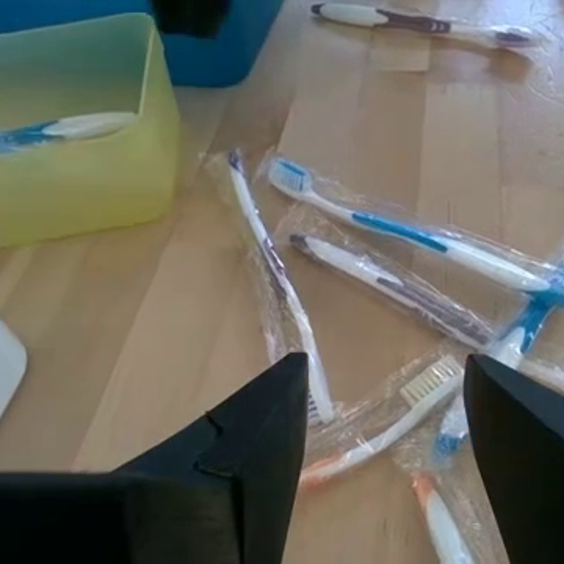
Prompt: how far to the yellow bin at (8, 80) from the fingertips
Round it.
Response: The distance from the fingertips to the yellow bin is 36 centimetres.

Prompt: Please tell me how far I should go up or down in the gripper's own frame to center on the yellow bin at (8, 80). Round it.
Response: The up/down offset of the yellow bin at (8, 80) from the tool axis, in the gripper frame, is 7 centimetres up.

